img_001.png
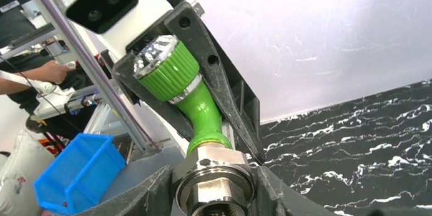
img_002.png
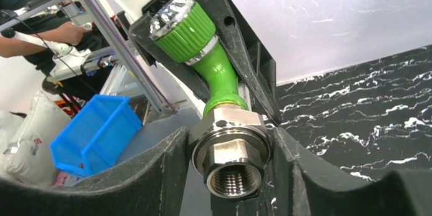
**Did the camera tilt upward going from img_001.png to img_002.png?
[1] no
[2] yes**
[1]

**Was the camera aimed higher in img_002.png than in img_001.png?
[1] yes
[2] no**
[2]

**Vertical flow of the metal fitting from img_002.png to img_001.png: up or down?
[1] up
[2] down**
[2]

